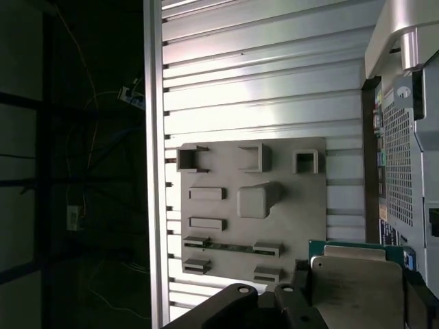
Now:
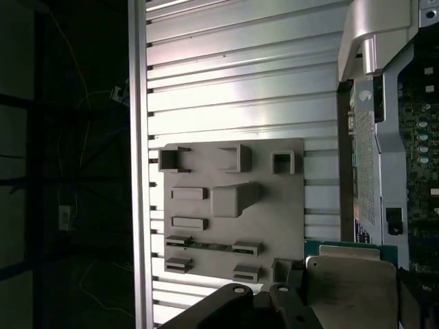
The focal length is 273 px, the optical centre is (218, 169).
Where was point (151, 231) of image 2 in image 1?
[168, 232]
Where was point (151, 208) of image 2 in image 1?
[167, 208]
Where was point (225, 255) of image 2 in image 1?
[245, 256]
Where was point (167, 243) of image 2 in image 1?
[184, 244]
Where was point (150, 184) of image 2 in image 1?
[166, 184]
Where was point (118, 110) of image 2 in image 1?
[126, 110]
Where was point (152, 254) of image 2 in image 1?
[168, 255]
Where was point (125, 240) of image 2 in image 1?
[133, 241]
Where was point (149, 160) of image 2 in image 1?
[166, 160]
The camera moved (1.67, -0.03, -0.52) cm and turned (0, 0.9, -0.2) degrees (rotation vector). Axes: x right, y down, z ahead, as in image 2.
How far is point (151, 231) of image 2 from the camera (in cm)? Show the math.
In image 1: (168, 232)
Lens distortion: small
Without the rotation = (168, 232) rotated by (0, -0.9, 0.2) degrees = (163, 232)
Shift in x = 163 - 151 = 12 px
Pixels from centre = 163 - 218 = -55 px
Depth = (focal length · move right - pixels from centre · move ahead) / shift = (273 · 1.67 - (-55) · (-0.52)) / 12 = (455.91 - 28.6) / 12 = 427.31 / 12 = 35.6 cm
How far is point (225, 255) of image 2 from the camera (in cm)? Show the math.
In image 1: (245, 256)
Lens distortion: small
Without the rotation = (245, 256) rotated by (0, -0.9, 0.2) degrees = (240, 256)
Shift in x = 240 - 225 = 15 px
Pixels from centre = 240 - 218 = 22 px
Depth = (focal length · move right - pixels from centre · move ahead) / shift = (273 · 1.67 - 22 · (-0.52)) / 15 = (455.91 - (-11.44)) / 15 = 467.35 / 15 = 31.2 cm
